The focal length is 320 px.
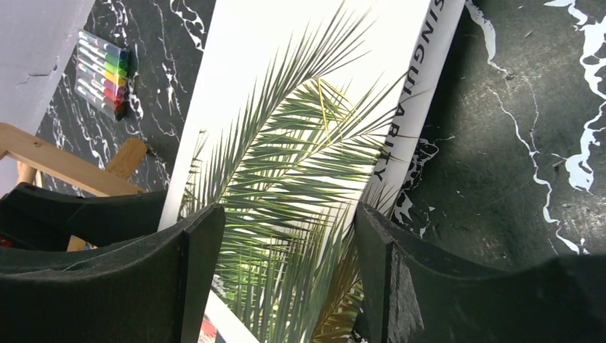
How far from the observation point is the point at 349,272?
6.18 inches

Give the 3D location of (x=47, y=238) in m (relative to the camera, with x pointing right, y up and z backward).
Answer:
(-0.180, -0.047, -0.219)

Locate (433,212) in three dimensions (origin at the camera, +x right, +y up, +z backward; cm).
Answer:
(9.4, -3.0, -22.7)

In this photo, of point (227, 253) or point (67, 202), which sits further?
point (67, 202)

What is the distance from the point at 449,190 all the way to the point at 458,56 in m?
0.09

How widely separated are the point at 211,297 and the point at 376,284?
138mm

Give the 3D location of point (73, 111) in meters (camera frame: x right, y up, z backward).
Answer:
(-0.421, 0.110, -0.572)

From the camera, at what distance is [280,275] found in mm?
175

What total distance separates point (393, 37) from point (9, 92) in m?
0.76

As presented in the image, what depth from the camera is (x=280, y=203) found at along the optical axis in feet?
0.57

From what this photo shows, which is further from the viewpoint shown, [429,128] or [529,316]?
[429,128]

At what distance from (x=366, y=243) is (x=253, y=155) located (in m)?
0.10

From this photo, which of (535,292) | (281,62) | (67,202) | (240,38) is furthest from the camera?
(67,202)

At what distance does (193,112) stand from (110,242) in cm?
12.5

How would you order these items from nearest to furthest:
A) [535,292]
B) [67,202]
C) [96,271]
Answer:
[535,292], [96,271], [67,202]

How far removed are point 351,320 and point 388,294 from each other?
0.08 m

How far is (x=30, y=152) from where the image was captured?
1.097 feet

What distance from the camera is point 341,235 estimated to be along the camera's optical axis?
0.15m

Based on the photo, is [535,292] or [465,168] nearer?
[535,292]

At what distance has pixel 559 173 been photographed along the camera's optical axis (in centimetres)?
18.2

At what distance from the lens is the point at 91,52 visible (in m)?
0.47

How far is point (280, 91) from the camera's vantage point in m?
0.18

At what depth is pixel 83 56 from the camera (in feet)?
1.60
